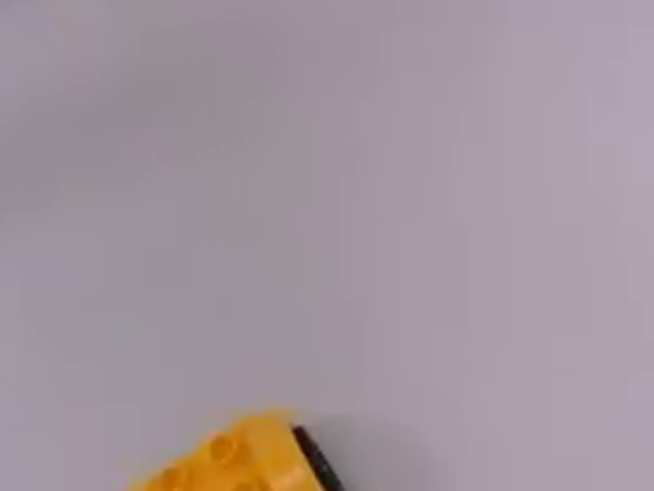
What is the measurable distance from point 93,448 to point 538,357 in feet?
0.45

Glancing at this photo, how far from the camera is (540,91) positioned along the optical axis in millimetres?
326

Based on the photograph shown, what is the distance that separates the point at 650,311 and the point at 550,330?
0.095ft

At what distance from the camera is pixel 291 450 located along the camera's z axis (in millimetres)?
245

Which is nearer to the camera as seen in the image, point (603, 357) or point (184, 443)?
point (603, 357)

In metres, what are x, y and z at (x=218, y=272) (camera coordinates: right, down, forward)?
(-0.036, 0.009, 0.321)

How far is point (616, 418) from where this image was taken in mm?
258

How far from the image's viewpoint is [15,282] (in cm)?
34.3

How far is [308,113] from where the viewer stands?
0.35 m

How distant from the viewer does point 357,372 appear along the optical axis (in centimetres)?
28.6

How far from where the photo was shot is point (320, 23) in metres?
0.37

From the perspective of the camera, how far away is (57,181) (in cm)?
36.5

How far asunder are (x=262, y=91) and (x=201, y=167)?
1.49 inches

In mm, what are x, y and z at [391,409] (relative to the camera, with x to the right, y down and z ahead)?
(19, 47, 277)

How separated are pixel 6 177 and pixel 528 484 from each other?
23.2 cm

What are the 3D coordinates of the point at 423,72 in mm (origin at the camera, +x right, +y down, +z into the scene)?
(35, -62, 344)

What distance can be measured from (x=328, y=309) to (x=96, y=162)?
0.391ft

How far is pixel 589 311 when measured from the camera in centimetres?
27.7

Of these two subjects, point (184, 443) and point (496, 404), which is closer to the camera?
point (496, 404)

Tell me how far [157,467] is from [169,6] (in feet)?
0.66
